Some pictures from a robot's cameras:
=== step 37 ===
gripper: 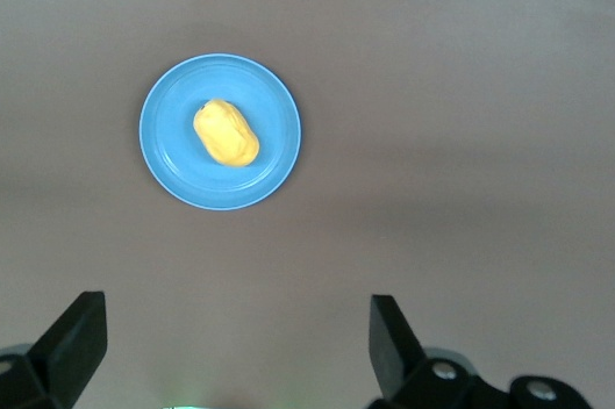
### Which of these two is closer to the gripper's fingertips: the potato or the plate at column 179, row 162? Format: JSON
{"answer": "potato"}

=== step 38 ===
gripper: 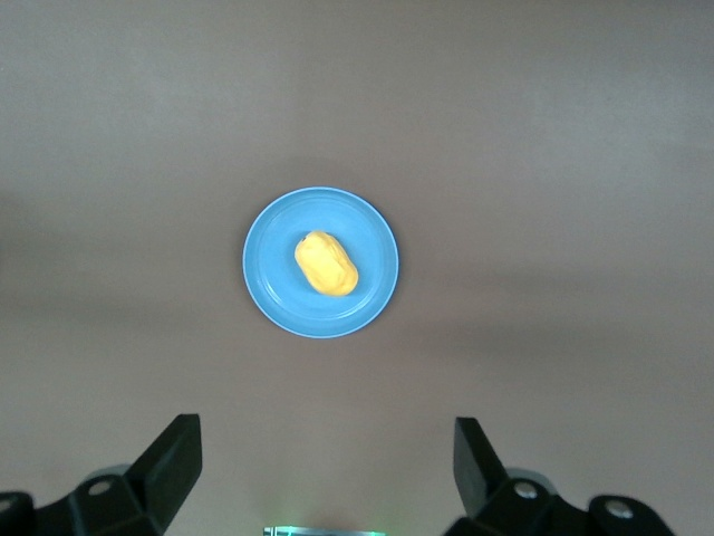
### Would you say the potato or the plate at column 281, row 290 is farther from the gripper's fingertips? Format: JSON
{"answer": "plate"}

